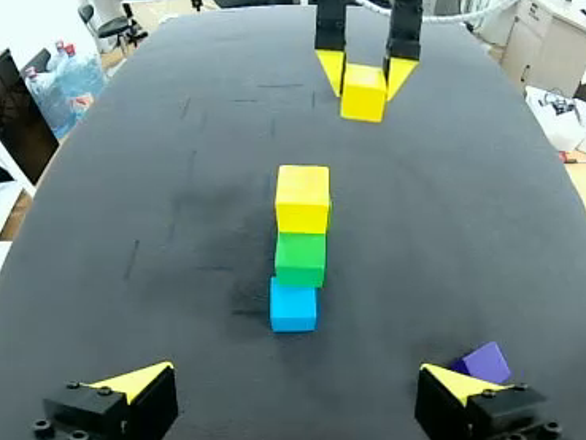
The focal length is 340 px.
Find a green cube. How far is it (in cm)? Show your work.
Position in the image: (299, 251)
Edges: (300, 234), (300, 286)
Apparent size = 286 - 234 = 52 px
Physical size ≈ 3.4 cm
Depth = focal length · physical size / apparent size = 340 · 3.4 / 52 = 22.2 cm
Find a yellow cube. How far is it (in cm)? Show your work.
Position in the image: (302, 185)
Edges: (302, 165), (302, 232)
Apparent size = 232 - 165 = 67 px
Physical size ≈ 4.1 cm
Depth = focal length · physical size / apparent size = 340 · 4.1 / 67 = 20.8 cm
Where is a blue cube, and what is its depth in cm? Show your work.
Position in the image: (291, 304)
Edges: (270, 304), (316, 304)
Apparent size = 316 - 270 = 46 px
Physical size ≈ 3.0 cm
Depth = focal length · physical size / apparent size = 340 · 3.0 / 46 = 22.2 cm
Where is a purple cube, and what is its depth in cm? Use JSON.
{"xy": [486, 366], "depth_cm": 19.0}
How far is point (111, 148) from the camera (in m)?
0.357
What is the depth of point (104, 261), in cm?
27.4
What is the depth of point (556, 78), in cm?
132.2
